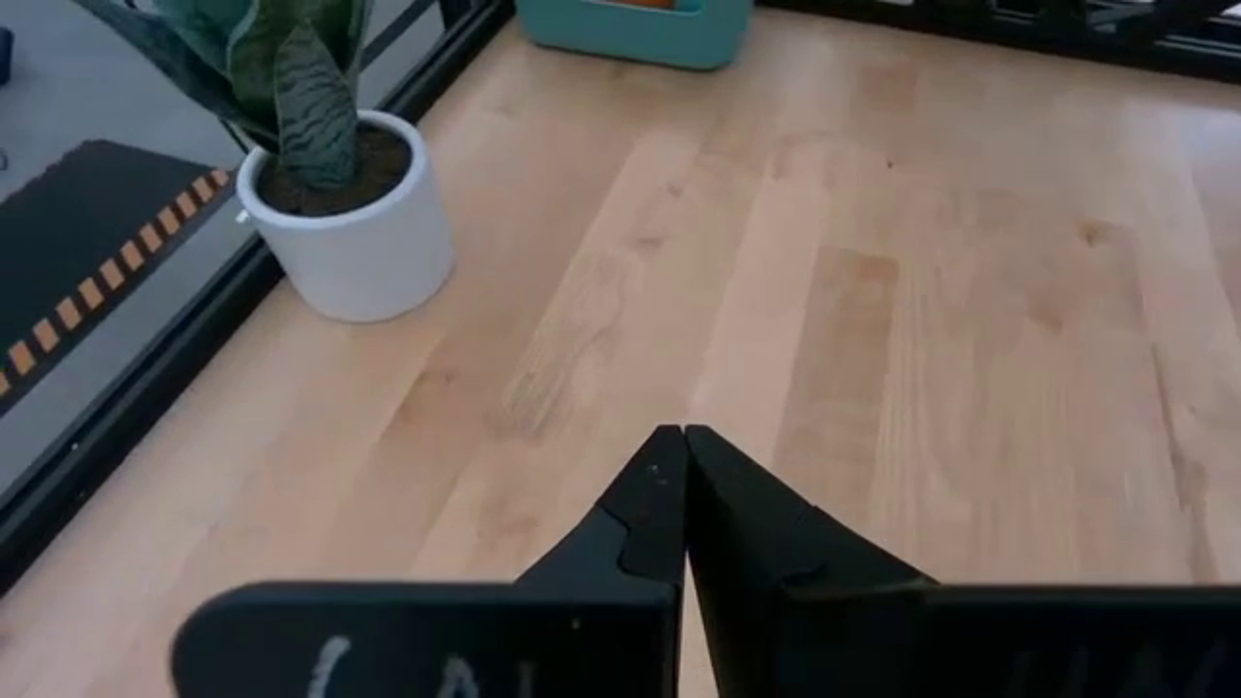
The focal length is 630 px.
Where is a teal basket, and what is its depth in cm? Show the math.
Pixel: (687, 37)
Edges: (528, 34), (743, 34)
Size in the image = 743 - 528 = 215 px
Real size ≈ 17.3 cm
Depth = focal length · real size / size in the image = 630 · 17.3 / 215 = 50.7 cm
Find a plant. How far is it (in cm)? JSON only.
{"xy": [256, 57], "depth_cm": 24.3}
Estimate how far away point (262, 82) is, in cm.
25.4
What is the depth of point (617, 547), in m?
0.065
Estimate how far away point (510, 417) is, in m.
0.320
